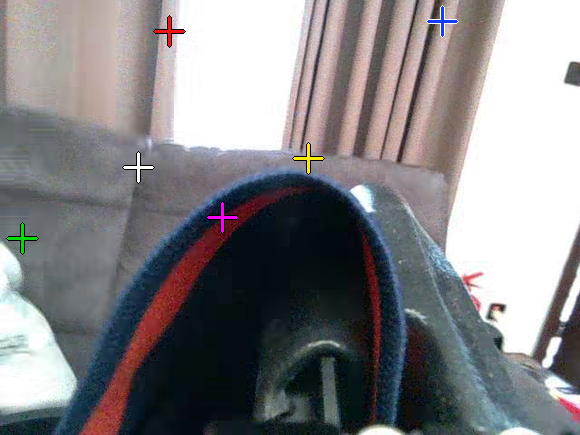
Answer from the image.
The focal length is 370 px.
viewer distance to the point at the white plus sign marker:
35 inches.
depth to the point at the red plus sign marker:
41 inches.
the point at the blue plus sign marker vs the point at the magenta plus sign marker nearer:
The point at the magenta plus sign marker.
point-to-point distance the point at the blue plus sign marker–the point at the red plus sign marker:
31 inches.
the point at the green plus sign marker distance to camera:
32 inches.
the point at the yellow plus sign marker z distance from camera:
37 inches.
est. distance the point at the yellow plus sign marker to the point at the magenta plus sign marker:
35 inches.
